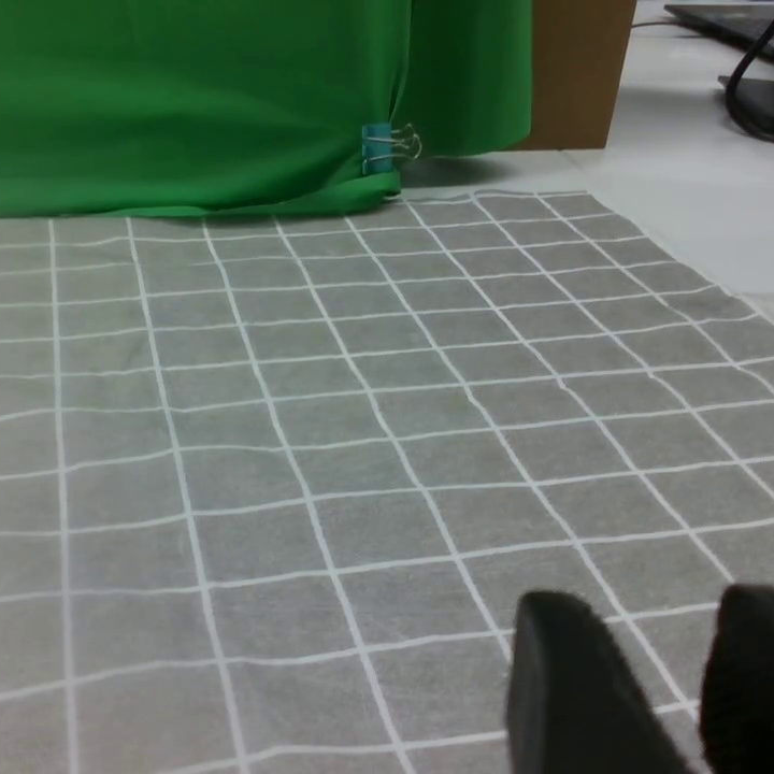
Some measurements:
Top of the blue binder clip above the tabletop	2 inches.
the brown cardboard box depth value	27 inches.
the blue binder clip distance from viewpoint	24 inches.
